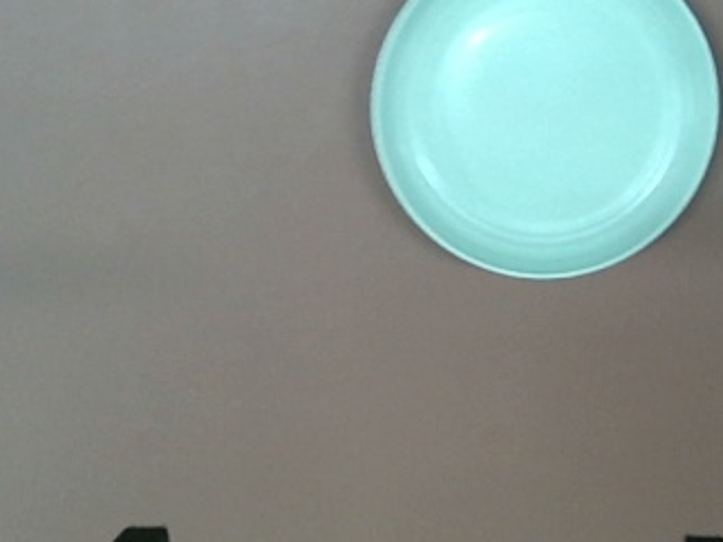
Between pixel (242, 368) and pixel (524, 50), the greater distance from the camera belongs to pixel (242, 368).
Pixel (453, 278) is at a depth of 22.2 inches.
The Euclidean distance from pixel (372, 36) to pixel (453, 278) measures 6.3 inches.
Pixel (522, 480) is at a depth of 23.6 inches.
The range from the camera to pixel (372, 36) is 20.6 inches.
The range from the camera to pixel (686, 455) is 22.5 inches.
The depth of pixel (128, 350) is 24.4 inches.
